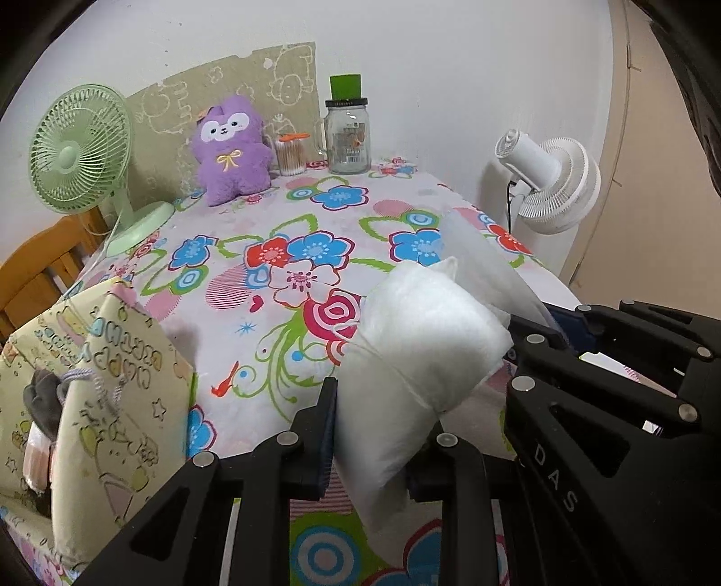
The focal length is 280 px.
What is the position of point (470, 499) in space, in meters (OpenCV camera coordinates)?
(0.025, 0.042, 0.050)

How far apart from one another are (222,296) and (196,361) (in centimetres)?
7.4

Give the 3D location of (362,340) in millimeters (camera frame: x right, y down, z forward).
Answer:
(0, 9, 95)

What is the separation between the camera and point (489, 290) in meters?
0.12

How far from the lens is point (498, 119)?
543mm

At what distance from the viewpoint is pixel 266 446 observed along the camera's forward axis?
70 mm

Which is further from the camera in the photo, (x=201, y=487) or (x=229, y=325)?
(x=229, y=325)

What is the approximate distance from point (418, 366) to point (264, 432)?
4.77 inches

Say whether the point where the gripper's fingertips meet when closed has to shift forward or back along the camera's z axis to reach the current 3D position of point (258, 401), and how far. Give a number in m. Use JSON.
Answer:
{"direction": "forward", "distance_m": 0.036}

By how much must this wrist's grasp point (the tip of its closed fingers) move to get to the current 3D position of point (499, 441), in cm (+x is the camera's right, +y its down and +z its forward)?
(8.1, 4.1, 0.8)

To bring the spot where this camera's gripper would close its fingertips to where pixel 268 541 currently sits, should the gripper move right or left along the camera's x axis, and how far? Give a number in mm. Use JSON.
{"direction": "left", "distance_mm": 18}

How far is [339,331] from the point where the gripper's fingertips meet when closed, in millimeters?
79

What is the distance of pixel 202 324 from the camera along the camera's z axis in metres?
0.21

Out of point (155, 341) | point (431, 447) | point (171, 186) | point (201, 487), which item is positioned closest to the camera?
point (201, 487)

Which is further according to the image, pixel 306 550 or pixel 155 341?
pixel 155 341

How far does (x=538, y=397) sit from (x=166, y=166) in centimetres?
67.5

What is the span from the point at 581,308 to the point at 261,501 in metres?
0.14

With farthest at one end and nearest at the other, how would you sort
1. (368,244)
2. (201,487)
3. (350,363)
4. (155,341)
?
(368,244)
(155,341)
(350,363)
(201,487)

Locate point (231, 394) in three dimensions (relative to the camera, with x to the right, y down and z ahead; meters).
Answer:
(-0.090, 0.054, 0.170)

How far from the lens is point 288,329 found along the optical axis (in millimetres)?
207

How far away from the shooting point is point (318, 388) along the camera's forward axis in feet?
0.57

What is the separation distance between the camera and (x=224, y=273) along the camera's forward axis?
264mm

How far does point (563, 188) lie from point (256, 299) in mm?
666

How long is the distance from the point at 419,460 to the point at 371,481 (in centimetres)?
1.5

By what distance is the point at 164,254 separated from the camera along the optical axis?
30.8 centimetres

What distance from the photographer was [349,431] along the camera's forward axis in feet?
0.27

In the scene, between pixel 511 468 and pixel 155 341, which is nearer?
pixel 511 468
